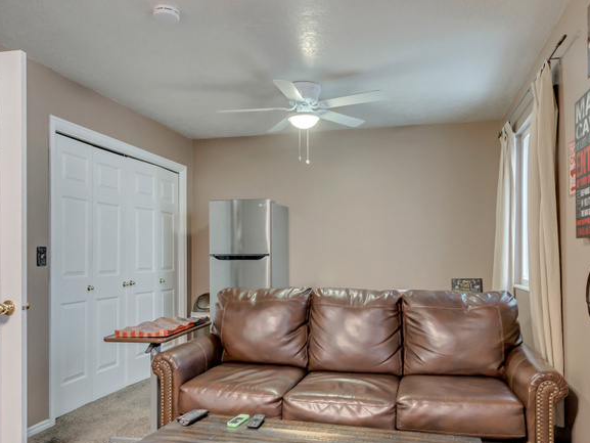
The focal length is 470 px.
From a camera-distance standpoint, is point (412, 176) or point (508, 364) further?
point (412, 176)

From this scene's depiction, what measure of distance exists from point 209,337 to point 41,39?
83.8 inches

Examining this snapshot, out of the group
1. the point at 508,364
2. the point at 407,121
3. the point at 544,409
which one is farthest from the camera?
the point at 407,121

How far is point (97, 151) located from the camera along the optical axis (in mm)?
3990

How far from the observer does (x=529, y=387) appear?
2.14 m

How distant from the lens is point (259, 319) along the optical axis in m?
3.05

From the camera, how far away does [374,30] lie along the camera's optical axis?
2.80 m

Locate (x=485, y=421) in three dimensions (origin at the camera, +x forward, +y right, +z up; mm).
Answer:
(2161, 911, -954)

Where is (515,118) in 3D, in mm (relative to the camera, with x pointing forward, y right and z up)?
(3823, 1801, 831)

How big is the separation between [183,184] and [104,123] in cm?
133

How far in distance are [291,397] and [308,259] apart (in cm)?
276

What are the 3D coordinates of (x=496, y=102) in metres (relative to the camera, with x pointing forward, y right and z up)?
(4.13, 1.77, 1.03)

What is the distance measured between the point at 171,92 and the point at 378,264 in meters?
2.60

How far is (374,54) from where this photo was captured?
3143 mm

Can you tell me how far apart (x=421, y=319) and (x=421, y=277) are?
1.99 meters

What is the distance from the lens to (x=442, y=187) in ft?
15.6

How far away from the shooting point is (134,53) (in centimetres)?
316

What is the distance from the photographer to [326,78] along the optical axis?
3573 mm

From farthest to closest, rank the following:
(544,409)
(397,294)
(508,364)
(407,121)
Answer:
(407,121), (397,294), (508,364), (544,409)

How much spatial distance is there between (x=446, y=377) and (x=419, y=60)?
2.08m

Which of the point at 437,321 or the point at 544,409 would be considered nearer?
the point at 544,409

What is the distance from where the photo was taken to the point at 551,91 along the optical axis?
2560 mm

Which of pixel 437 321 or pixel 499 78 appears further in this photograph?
pixel 499 78
